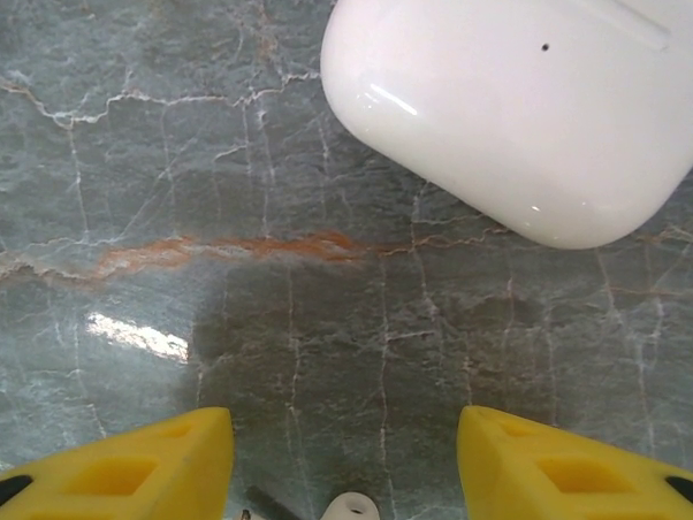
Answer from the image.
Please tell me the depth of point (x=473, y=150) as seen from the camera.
6.7 centimeters.
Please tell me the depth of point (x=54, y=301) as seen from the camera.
9.4 centimeters.
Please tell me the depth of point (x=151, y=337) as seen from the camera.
9.4 centimeters.
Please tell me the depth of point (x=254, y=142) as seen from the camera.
8.6 centimeters.
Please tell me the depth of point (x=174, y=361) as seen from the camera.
9.5 centimeters.
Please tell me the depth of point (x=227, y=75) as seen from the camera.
8.4 centimeters.
